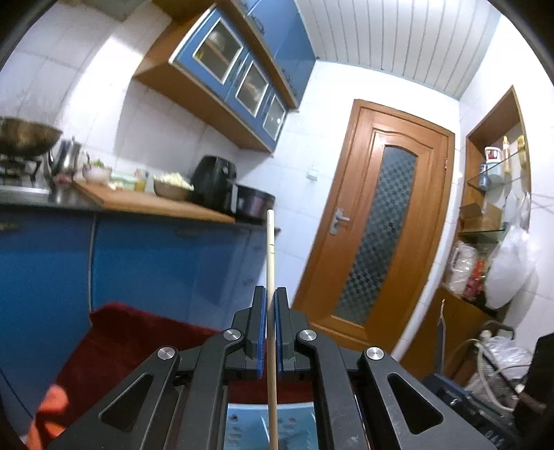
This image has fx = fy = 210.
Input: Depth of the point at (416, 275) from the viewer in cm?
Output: ~120 cm.
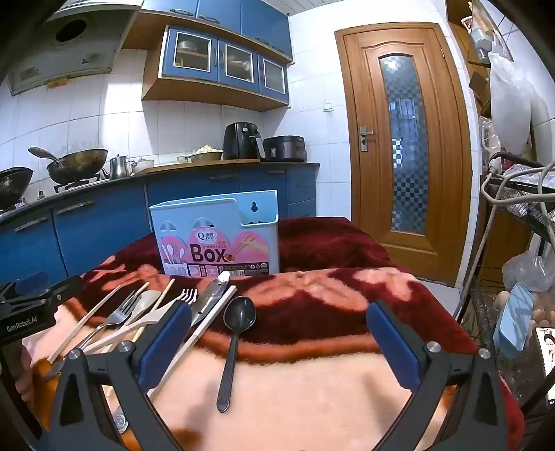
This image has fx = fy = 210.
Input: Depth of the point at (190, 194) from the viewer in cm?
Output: ~81 cm.
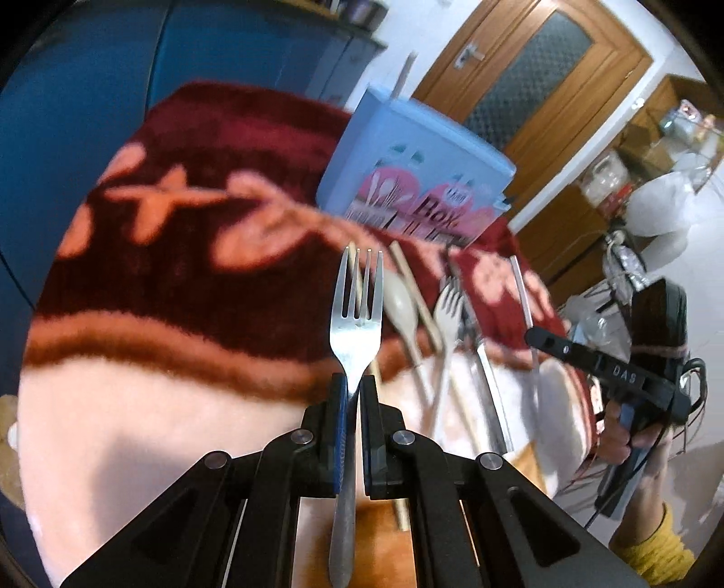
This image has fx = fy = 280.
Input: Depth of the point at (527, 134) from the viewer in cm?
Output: ~104 cm.
